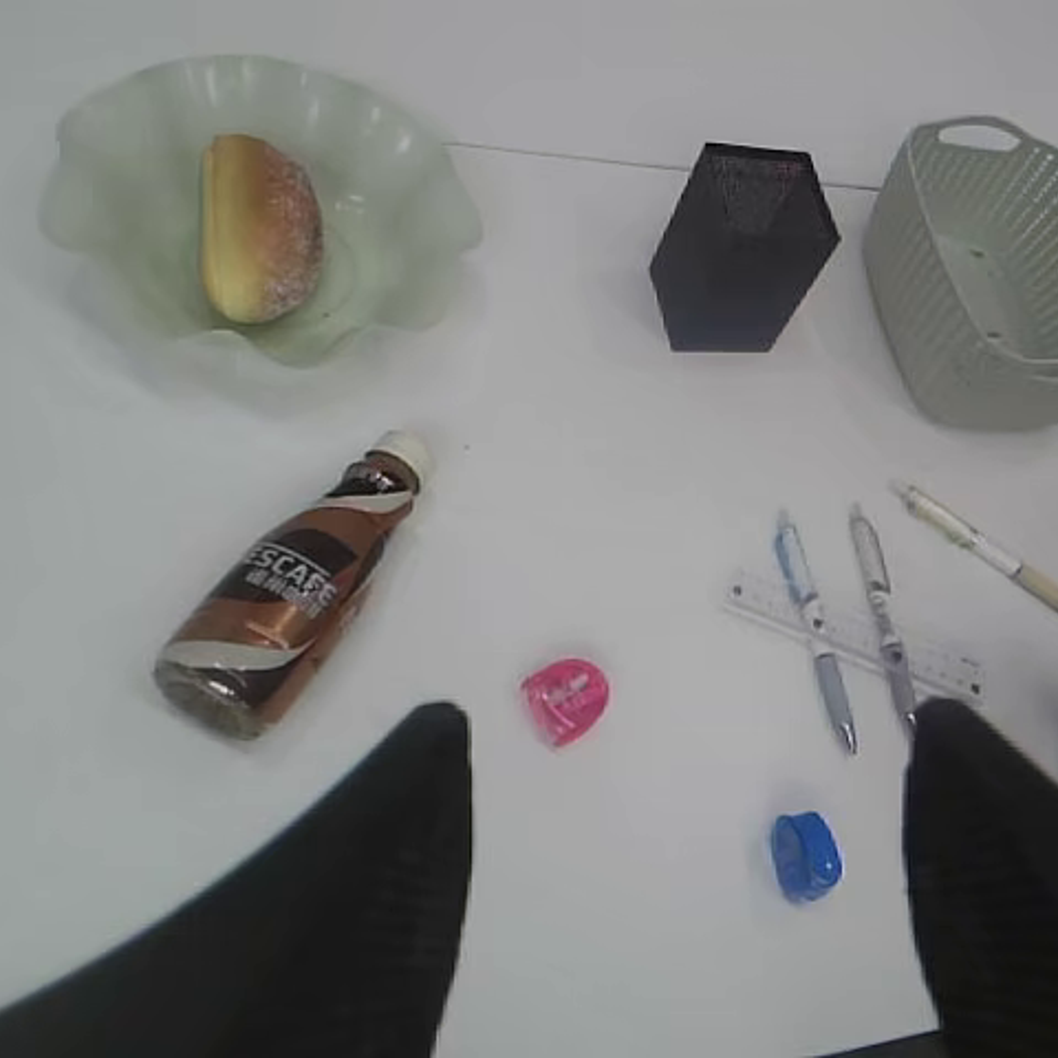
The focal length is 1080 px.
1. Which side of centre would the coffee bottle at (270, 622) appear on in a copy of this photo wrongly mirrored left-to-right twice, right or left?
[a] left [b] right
a
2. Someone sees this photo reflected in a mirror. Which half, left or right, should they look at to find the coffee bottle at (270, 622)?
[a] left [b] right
b
